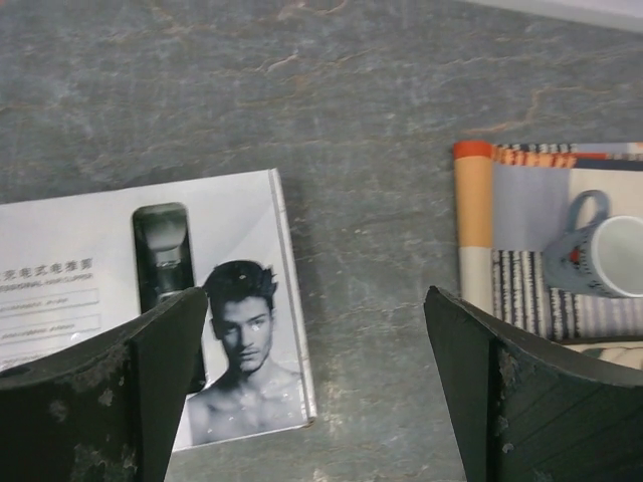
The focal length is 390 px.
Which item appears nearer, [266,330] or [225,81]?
[266,330]

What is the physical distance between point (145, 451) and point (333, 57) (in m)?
0.417

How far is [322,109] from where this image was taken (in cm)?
41.3

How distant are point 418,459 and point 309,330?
0.509ft

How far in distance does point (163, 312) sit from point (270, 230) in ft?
0.690

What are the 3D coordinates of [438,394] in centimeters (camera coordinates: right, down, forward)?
(11.4, 14.5, 37.3)

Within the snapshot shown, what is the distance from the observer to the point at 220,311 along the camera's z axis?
0.308 meters

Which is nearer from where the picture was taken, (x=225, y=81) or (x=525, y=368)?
(x=525, y=368)

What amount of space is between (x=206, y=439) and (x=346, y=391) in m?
0.133

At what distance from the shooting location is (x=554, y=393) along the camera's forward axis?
6.9 centimetres

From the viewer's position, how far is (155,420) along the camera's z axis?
10.5 centimetres

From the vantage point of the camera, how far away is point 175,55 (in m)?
0.408

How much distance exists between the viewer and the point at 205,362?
0.300m

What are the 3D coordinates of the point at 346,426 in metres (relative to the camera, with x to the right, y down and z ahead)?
(0.024, 0.170, 0.360)

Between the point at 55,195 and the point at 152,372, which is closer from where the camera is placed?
the point at 152,372

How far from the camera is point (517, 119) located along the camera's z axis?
434mm

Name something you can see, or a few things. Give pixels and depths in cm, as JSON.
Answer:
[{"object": "grey cup", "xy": [613, 256], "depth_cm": 34.6}, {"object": "slim black-and-silver hair clipper", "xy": [166, 251], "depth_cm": 31.2}]

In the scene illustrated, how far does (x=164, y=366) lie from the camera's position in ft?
0.365
